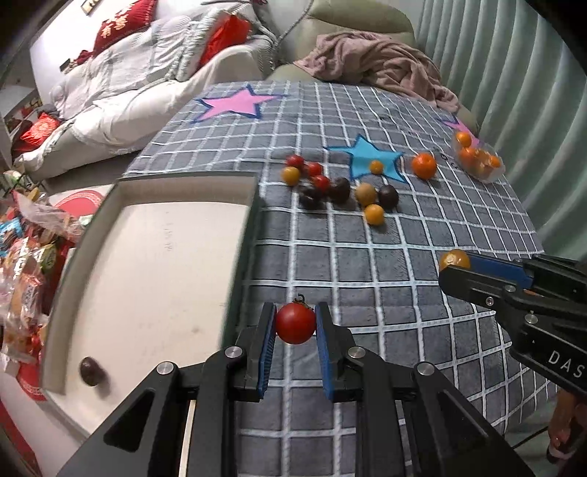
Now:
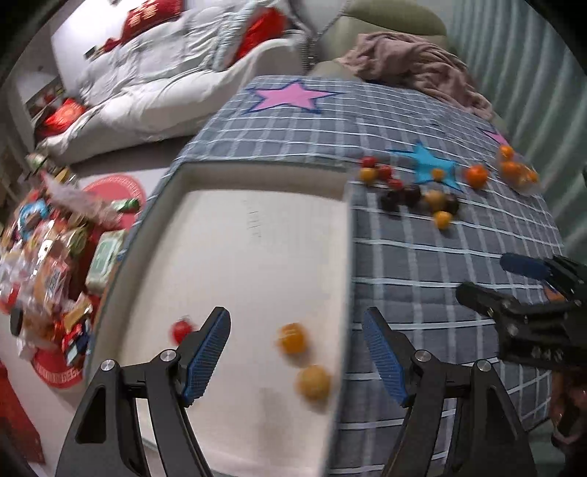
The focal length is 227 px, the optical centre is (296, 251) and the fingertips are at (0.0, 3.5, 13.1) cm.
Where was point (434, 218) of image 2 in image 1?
[364, 213]
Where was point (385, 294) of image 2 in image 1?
[295, 297]
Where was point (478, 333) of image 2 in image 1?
[419, 337]
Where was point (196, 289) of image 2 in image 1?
[118, 302]
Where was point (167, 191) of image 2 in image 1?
[106, 208]
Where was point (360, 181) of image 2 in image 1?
[282, 182]
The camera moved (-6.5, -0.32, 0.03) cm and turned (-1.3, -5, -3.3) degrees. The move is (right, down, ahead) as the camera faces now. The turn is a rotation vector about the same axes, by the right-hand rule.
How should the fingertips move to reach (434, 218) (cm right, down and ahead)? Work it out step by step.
In image 1: (364, 213)
Lens distortion: too large to triangulate
Estimated depth ≈ 23.5 cm
Right of the camera ≈ 16.7 cm
Down from the camera ≈ -3.9 cm
Offset = (right, down, depth) - fingertips = (16.7, -3.9, 23.5) - (0.0, 3.5, 13.1) = (16.7, -7.4, 10.4) cm
Would closing now pinch that exact spot? no
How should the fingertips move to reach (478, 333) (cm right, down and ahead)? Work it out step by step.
In image 1: (419, 337)
Lens distortion: too large to triangulate
Estimated depth ≈ 16.3 cm
Right of the camera ≈ 18.6 cm
Down from the camera ≈ 8.4 cm
Offset = (right, down, depth) - fingertips = (18.6, 8.4, 16.3) - (0.0, 3.5, 13.1) = (18.6, 4.9, 3.2) cm
Would closing now pinch that exact spot? no
